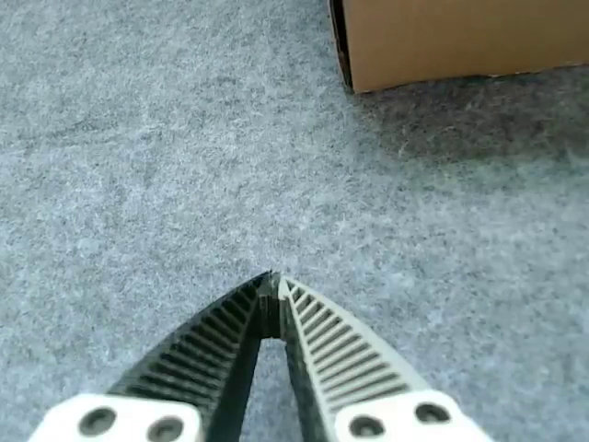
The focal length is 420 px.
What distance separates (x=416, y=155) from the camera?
5.43 inches

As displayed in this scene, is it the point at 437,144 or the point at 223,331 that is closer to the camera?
the point at 223,331

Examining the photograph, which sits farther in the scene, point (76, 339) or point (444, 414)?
point (76, 339)

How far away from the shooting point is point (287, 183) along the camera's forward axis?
142 mm

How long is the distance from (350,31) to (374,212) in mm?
55

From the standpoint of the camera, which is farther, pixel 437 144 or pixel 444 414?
pixel 437 144

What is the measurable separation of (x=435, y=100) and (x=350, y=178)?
0.039 metres

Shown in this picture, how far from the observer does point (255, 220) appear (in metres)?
0.141

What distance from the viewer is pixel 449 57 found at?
0.436 ft

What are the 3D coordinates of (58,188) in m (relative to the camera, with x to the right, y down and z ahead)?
(-0.087, -0.011, 0.159)

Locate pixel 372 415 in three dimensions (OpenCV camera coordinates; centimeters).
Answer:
(1.5, 3.5, 7.3)

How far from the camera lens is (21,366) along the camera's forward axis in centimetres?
14.4

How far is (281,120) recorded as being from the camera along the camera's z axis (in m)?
0.148

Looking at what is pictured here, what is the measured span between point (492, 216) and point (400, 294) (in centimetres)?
3.8

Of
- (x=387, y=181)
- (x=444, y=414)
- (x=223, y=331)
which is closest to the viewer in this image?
(x=444, y=414)

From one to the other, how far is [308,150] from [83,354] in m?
0.102

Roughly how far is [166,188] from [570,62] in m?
0.143

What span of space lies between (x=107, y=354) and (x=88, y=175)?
0.066 meters

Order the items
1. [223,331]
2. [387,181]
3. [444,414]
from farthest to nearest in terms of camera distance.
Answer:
[387,181] > [223,331] > [444,414]

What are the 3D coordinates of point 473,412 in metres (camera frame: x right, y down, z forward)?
(0.052, 0.055, 0.118)

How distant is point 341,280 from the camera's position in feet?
0.434

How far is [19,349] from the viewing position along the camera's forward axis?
0.477 feet

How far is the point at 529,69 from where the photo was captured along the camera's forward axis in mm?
139
